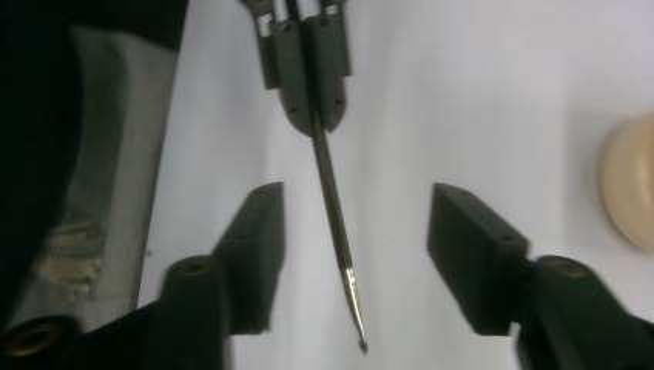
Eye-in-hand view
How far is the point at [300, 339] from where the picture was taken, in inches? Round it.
8
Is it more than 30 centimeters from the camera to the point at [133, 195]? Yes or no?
No
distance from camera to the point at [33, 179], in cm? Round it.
22
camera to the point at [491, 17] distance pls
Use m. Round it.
0.24
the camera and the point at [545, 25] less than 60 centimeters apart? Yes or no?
Yes
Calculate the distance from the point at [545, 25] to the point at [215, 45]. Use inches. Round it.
9
